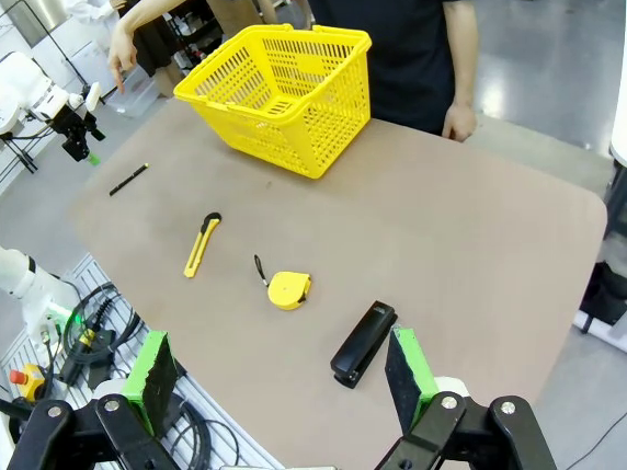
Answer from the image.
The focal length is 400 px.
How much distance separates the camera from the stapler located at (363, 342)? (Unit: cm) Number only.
47.7
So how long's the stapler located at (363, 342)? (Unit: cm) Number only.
12.1
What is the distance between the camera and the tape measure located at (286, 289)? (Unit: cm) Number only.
59.5
